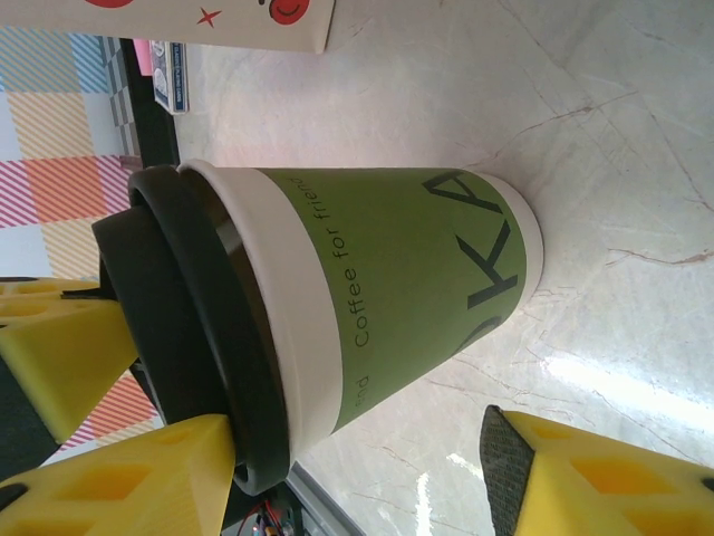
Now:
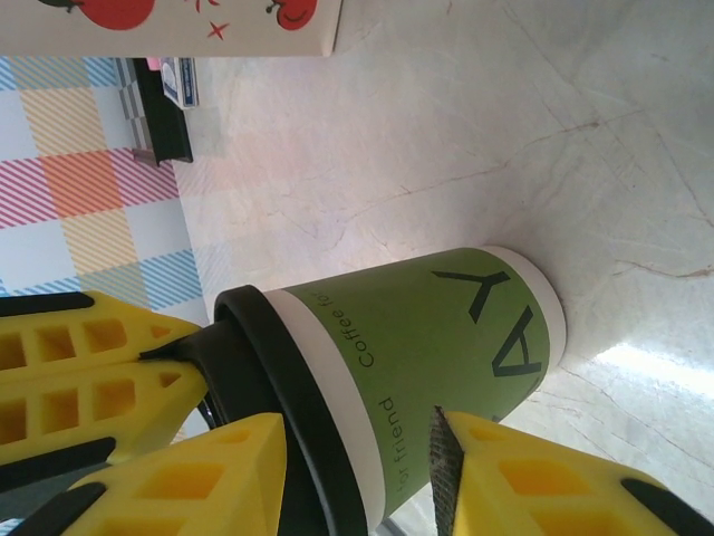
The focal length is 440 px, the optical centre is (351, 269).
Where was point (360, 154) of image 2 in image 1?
[349, 152]
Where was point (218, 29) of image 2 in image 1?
[208, 16]
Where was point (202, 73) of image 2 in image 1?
[194, 77]
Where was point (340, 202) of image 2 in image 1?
hidden
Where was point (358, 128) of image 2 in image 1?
[348, 126]
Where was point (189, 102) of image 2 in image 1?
[179, 107]
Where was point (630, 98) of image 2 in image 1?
[624, 80]
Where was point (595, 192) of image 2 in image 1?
[587, 179]
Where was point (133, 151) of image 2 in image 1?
[120, 158]
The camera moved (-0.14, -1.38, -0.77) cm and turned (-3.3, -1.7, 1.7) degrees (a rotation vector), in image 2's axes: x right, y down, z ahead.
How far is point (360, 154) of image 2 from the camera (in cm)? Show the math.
In image 1: (349, 152)
Lens distortion: small
Corrected for the turn = (349, 152) rotated by (3.3, 1.7, -1.7) degrees = (358, 124)
Parallax in y = 124 - 154 = -30 px
Pixels from centre = 124 - 269 = -145 px
Depth = (focal length * move down - pixels from centre * move ahead) / parallax = (440 * (-1.38) - (-145) * (-0.77)) / (-30) = (-607.2 - 111.65) / (-30) = -718.85 / (-30) = 24.0 cm
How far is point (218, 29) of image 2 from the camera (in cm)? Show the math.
In image 1: (208, 16)
Lens distortion: small
Corrected for the turn = (208, 16) rotated by (3.3, 1.7, -1.7) degrees = (210, -12)
Parallax in y = -12 - 29 = -41 px
Pixels from centre = -12 - 269 = -281 px
Depth = (focal length * move down - pixels from centre * move ahead) / parallax = (440 * (-1.38) - (-281) * (-0.77)) / (-41) = (-607.2 - 216.37) / (-41) = -823.57 / (-41) = 20.1 cm
